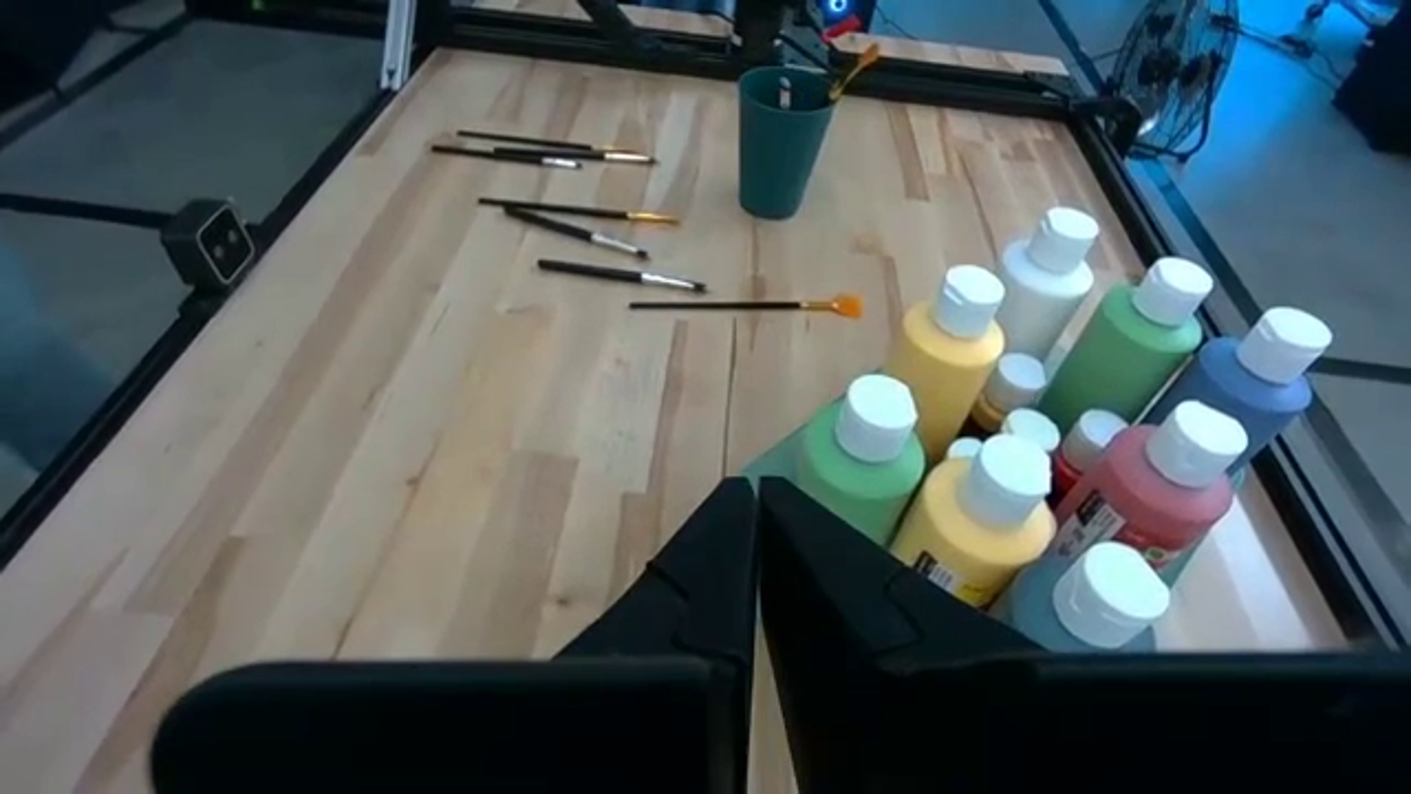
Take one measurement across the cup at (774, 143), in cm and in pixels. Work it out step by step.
Physical size ≈ 6.6 cm
Edges: (739, 143), (821, 143)
Size in pixels = 821 - 739 = 82 px
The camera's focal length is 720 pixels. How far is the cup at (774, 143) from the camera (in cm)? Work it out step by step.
Depth = focal length × physical size / size in pixels = 720 × 6.6 / 82 = 58.0 cm
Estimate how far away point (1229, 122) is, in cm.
287.4
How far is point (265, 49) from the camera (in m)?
2.51
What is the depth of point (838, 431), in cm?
27.6
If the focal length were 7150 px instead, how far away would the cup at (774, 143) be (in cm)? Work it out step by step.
Depth = focal length × physical size / size in pixels = 7150 × 6.6 / 82 = 575.5 cm
